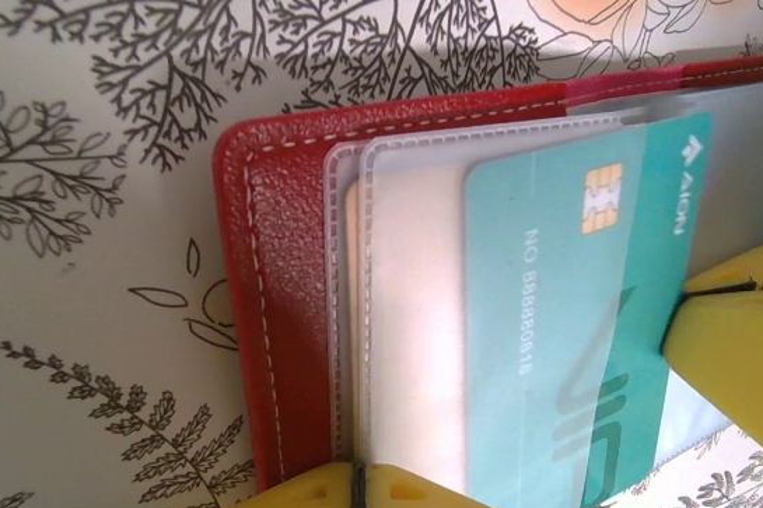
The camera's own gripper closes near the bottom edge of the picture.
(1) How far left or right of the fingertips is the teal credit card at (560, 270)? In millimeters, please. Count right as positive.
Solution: 34
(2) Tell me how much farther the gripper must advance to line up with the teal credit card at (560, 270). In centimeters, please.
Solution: 1.4
